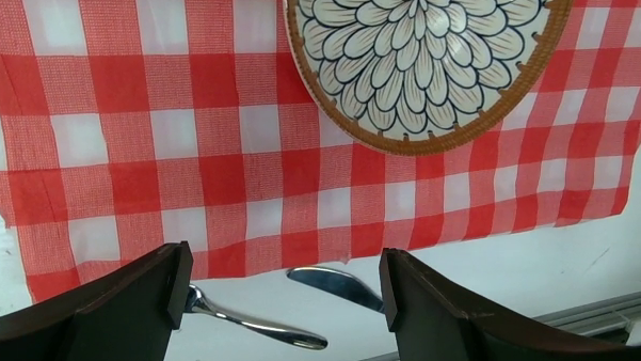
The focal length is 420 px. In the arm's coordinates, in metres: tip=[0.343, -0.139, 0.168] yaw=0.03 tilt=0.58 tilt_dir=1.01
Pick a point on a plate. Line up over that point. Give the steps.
Plate: pixel (419, 45)
Where the gripper would land: (214, 149)
Gap right in the image ≈ 0.146 m
Gap up in the image ≈ 0.064 m
Image right, in the arm's axes = (cos(yaw), sin(yaw)) = (cos(0.03), sin(0.03)) = (1.000, 0.030)
Image up, in the arm's axes = (-sin(yaw), cos(yaw)) = (-0.030, 1.000)
Move = gap right · image right + gap up · image up = 0.146 · (1.000, 0.030) + 0.064 · (-0.030, 1.000) = (0.144, 0.068) m
New position = tip + move = (0.343, -0.139) + (0.144, 0.068) = (0.487, -0.071) m
Length of the move = √(0.144² + 0.068²) = 0.159 m
Lined up before the move (within 0.02 m)? 0.159 ≥ 0.02, so no
